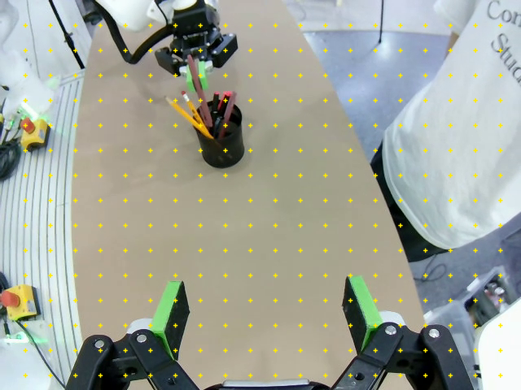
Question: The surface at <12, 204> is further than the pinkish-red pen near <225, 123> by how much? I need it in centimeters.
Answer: 17.9 centimetres.

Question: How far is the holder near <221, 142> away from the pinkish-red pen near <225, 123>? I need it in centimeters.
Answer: 3.4 centimetres.

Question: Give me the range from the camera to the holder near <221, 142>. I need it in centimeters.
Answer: 47.3 centimetres.

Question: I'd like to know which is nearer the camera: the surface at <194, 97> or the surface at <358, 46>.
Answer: The surface at <194, 97>.

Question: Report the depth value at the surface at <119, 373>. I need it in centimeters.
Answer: 8.3 centimetres.

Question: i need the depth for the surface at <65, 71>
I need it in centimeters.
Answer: 159.4 centimetres.

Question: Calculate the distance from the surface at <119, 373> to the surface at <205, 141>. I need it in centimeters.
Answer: 43.1 centimetres.

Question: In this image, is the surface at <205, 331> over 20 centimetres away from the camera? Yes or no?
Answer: Yes.

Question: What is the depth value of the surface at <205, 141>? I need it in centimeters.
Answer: 48.1 centimetres.

